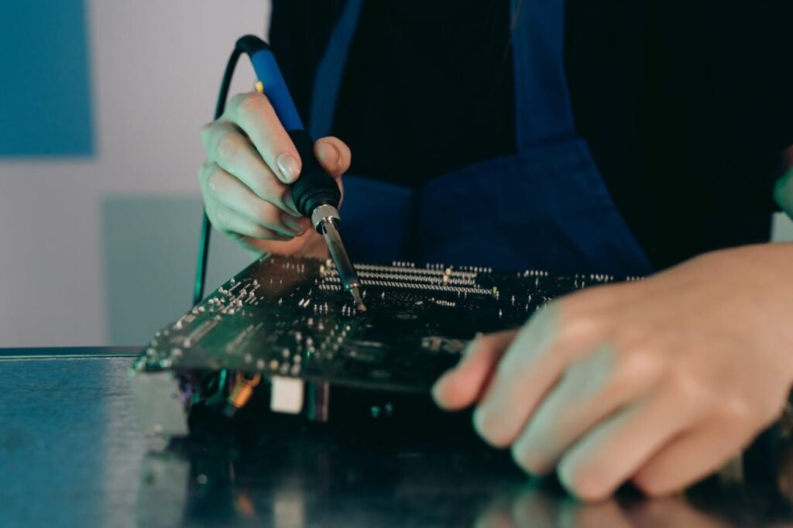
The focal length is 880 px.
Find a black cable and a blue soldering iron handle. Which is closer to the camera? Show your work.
Black cable: pixel (204, 220), depth ≈ 59.4 cm
Blue soldering iron handle: pixel (291, 121), depth ≈ 51.6 cm
Comparison: 51.6 < 59.4
Closer to the camera: blue soldering iron handle
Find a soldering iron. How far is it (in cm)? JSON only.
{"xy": [311, 175], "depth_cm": 46.9}
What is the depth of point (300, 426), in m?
0.38
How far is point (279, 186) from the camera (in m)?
0.48
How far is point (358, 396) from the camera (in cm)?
39.1
